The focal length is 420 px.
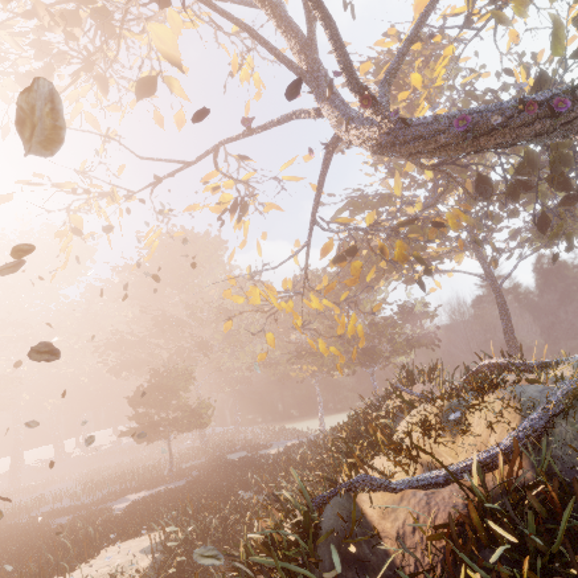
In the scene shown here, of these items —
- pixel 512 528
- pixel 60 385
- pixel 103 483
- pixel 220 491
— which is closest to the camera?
pixel 512 528

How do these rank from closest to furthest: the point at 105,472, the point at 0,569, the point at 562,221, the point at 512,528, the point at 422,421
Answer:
the point at 512,528, the point at 422,421, the point at 562,221, the point at 0,569, the point at 105,472

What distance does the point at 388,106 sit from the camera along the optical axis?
1019 cm

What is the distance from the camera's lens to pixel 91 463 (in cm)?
7054

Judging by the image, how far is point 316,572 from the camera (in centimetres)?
538

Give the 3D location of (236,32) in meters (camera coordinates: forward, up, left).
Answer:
(19.51, 11.65, 2.29)

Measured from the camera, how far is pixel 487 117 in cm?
810

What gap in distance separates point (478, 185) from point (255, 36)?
859 centimetres

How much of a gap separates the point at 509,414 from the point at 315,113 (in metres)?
9.38

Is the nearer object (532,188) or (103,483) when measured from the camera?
(532,188)

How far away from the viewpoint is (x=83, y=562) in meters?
17.8

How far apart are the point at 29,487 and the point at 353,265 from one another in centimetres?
5306

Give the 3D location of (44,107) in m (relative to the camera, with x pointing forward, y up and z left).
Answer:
(2.08, 0.85, 1.13)

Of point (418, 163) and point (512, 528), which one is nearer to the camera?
point (512, 528)

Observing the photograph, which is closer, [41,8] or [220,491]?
[41,8]

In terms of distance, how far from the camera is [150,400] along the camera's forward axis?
37.0m

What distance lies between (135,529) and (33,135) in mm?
21880

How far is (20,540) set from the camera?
25.0 meters

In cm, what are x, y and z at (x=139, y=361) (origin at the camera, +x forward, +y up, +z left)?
(4727, -788, 1592)

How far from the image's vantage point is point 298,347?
49080 millimetres

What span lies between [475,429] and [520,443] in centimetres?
195

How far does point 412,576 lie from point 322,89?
456 inches

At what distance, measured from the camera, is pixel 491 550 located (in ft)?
16.1
